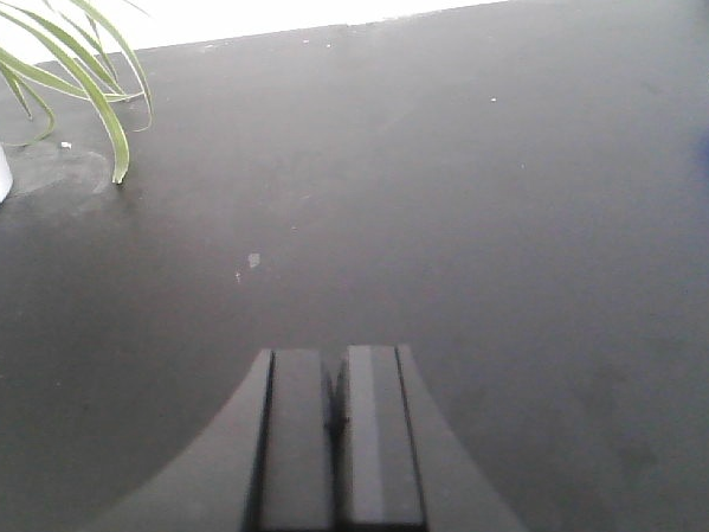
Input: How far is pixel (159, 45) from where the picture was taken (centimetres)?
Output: roughly 75.6 centimetres
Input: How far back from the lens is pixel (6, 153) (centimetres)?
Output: roughly 55.5 centimetres
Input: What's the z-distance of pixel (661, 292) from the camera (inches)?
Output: roughly 12.3 inches
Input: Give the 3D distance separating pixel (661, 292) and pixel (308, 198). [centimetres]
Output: roughly 23.2 centimetres
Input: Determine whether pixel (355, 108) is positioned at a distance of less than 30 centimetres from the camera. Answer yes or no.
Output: no
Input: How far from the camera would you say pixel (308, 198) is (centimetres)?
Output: roughly 42.5 centimetres
